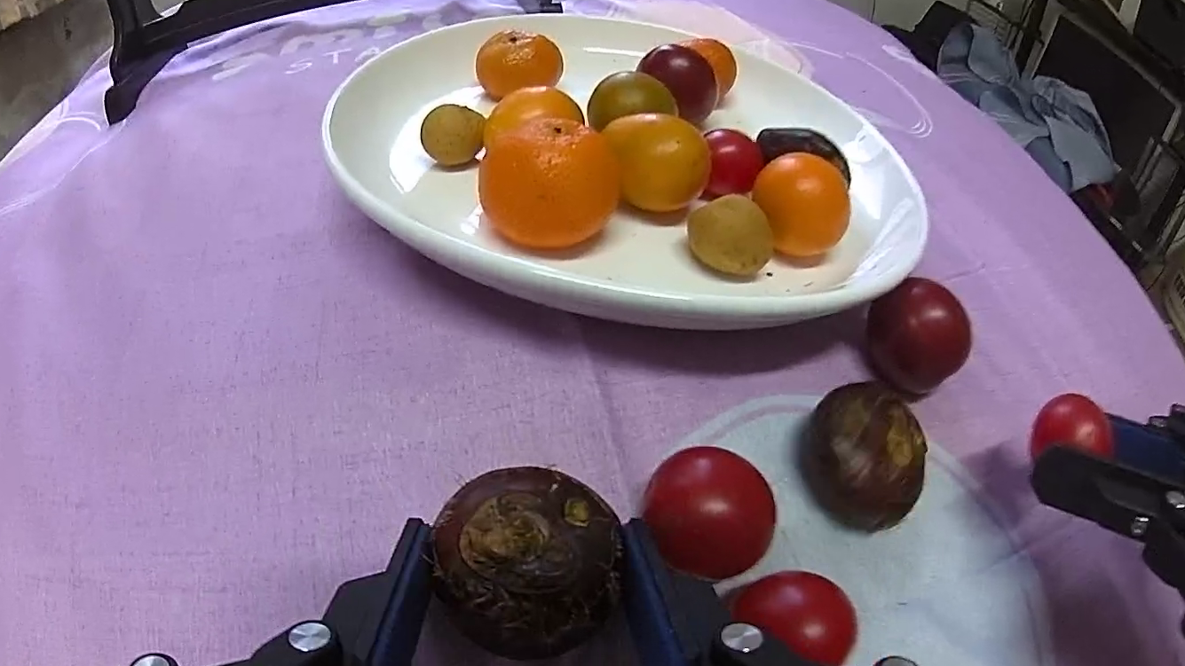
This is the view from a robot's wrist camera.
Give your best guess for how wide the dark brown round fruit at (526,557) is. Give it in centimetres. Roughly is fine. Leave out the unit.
4
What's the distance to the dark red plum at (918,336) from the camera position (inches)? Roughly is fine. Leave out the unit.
5
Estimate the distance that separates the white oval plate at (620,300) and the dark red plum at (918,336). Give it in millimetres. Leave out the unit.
101
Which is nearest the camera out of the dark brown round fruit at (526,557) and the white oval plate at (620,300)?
dark brown round fruit
